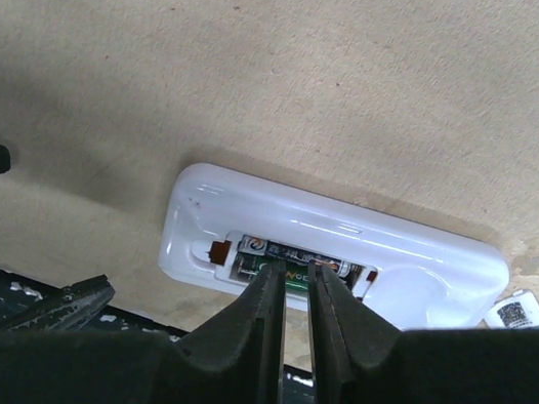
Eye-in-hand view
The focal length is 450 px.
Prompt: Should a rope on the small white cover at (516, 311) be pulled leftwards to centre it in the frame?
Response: yes

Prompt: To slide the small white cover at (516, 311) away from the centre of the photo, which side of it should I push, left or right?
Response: left

